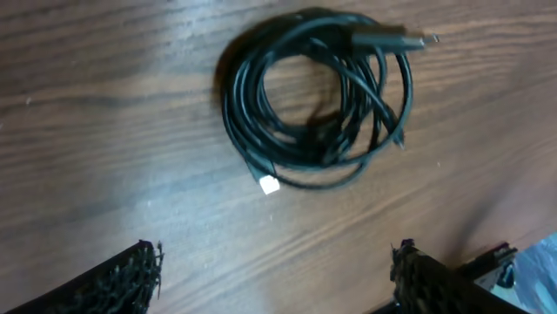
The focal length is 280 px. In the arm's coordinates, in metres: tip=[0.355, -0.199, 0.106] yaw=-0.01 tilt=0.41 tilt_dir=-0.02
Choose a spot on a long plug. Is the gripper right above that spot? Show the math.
Long plug: at (392, 39)
Spot straight below the gripper: (210, 136)
Offset right in the picture ~ 0.063 m
Offset up in the picture ~ 0.065 m
Picture right, in the arm's axes = (cos(yaw), sin(yaw)) = (cos(-0.01), sin(-0.01)) = (1.000, -0.010)
Picture up, in the arm's axes = (-sin(yaw), cos(yaw)) = (0.010, 1.000)
Move = offset right * picture right + offset up * picture up = 0.063 * (1.000, -0.010) + 0.065 * (0.010, 1.000) = (0.064, 0.064) m
Target = tip + move = (0.355, -0.199) + (0.064, 0.064) = (0.419, -0.135) m
Distance to move = sqrt(0.064**2 + 0.064**2) = 0.091 m
Lined up (within 0.02 m)? 0.091 >= 0.02, so no
